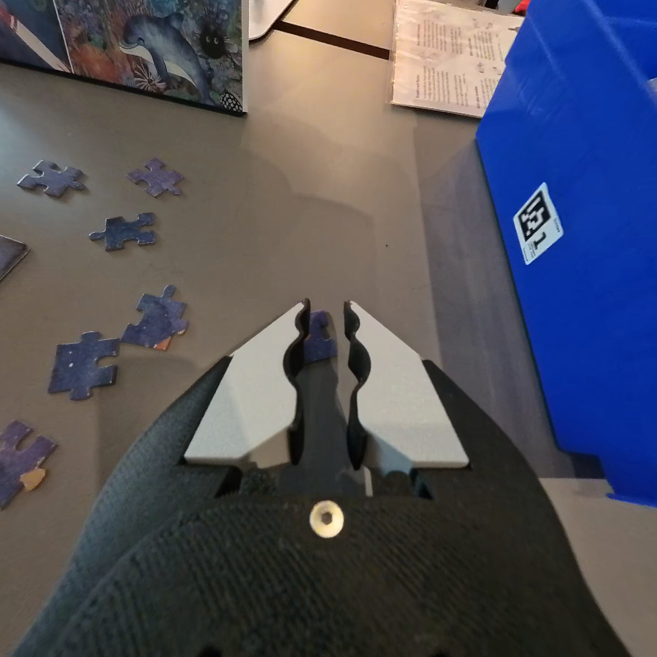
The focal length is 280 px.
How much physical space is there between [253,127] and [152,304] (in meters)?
0.17

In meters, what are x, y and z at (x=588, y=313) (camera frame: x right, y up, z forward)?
(0.126, 0.007, 0.134)

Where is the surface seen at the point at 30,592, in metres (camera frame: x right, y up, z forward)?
(-0.125, -0.110, 0.115)

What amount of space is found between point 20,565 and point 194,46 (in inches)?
13.18

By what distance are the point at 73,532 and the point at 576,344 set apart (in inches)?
10.03

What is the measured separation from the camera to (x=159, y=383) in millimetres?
151

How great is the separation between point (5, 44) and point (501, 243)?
17.21 inches

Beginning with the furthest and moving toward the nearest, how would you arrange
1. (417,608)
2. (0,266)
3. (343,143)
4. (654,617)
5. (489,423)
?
(343,143), (0,266), (654,617), (489,423), (417,608)

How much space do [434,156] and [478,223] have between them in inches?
3.00

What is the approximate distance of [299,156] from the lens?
0.23 meters

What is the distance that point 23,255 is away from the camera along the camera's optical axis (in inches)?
6.81

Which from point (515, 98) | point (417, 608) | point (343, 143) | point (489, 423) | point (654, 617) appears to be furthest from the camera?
point (343, 143)

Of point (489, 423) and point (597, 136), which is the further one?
point (597, 136)

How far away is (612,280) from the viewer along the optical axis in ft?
0.40

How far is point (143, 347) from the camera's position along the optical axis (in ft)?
0.52

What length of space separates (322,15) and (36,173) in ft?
1.11

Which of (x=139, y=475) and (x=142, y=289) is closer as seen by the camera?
(x=139, y=475)

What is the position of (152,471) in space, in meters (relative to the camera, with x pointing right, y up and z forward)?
(-0.039, -0.032, 0.061)

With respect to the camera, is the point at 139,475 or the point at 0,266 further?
the point at 0,266

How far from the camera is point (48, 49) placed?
229 mm

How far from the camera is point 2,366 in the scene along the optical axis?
148mm

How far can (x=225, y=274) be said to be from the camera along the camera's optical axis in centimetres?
18.0

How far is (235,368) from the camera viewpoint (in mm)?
90
